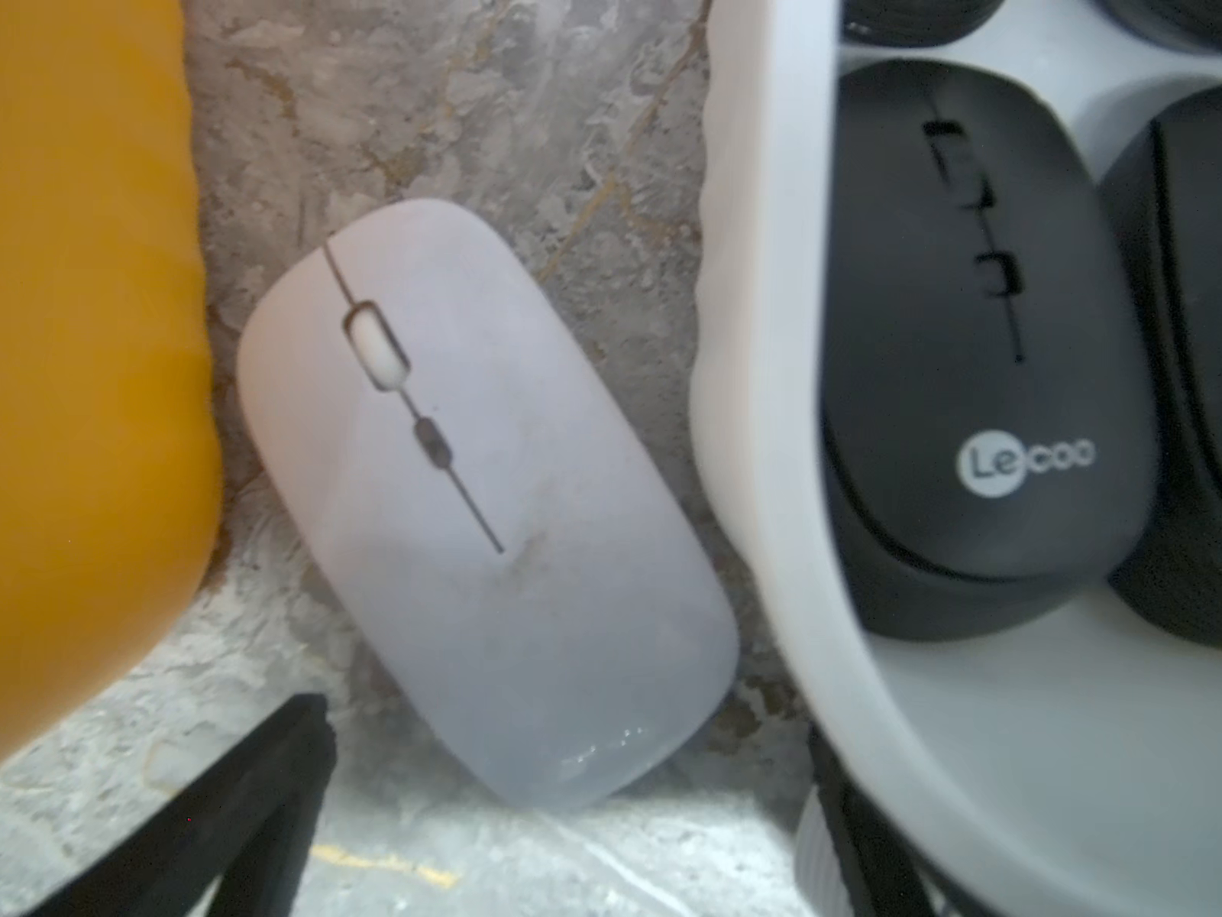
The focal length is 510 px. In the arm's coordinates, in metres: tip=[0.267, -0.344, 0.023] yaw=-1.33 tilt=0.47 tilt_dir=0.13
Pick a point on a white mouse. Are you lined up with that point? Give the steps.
White mouse: at (498, 533)
Going straight down, the gripper lands at: (571, 707)
Offset right in the picture ≈ -0.015 m
Offset up in the picture ≈ 0.032 m
Picture right, in the arm's axes = (cos(yaw), sin(yaw)) = (cos(-1.33), sin(-1.33)) = (0.238, -0.971)
Picture up, in the arm's axes = (-sin(yaw), cos(yaw)) = (0.971, 0.238)
Move = offset right · picture right + offset up · picture up = -0.015 · (0.238, -0.971) + 0.032 · (0.971, 0.238) = (0.028, 0.022) m
Target = tip + move = (0.267, -0.344) + (0.028, 0.022) = (0.295, -0.322) m
Length of the move = √(0.028² + 0.022²) = 0.036 m
Lined up (within 0.02 m)? 0.036 ≥ 0.02, so no
